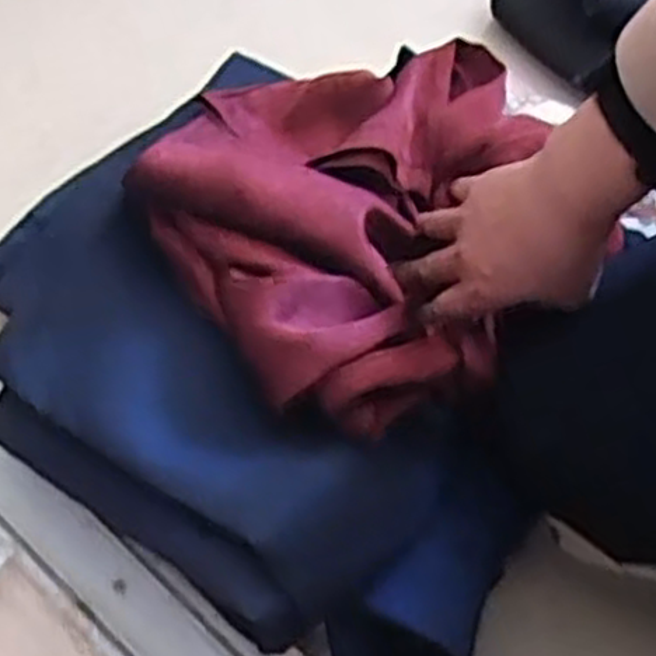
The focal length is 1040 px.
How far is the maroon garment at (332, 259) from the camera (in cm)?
63.1
